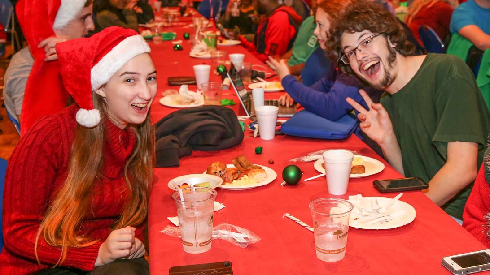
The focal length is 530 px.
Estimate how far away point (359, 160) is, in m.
1.909
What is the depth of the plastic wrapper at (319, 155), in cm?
198.5
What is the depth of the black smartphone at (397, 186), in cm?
170.4
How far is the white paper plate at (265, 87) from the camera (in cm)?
331.8
